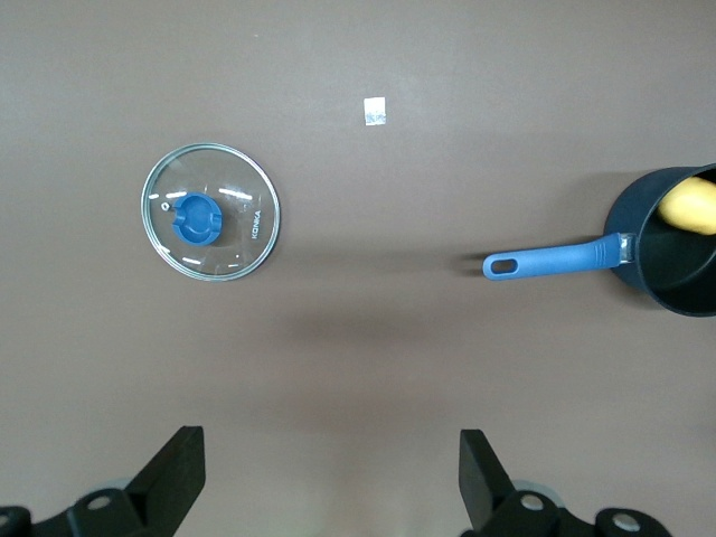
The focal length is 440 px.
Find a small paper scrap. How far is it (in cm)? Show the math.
Pixel: (375, 110)
Edge pixels: (374, 97), (374, 125)
Size in pixels = 125 - 97 = 28 px
Real size ≈ 3.2 cm
Distance = focal length · real size / size in pixels = 440 · 3.2 / 28 = 50.3 cm
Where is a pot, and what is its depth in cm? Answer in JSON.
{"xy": [671, 281], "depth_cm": 55.6}
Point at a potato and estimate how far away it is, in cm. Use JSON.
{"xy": [690, 206], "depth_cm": 49.2}
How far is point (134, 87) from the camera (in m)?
0.505
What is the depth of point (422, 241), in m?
0.548
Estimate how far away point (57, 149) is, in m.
0.522
